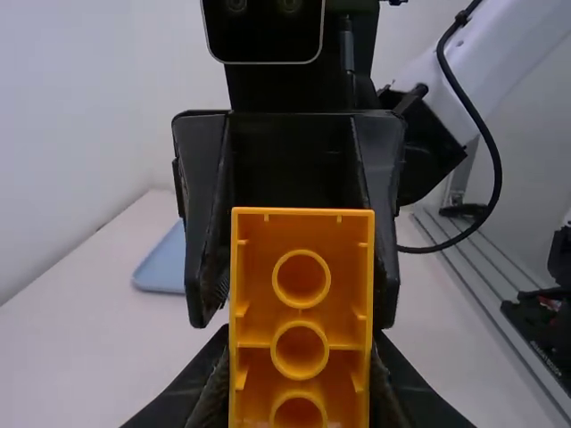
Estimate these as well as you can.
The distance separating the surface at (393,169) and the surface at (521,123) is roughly 83 cm.
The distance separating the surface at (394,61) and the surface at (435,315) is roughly 55 cm.
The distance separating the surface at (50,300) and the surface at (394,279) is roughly 54 cm.
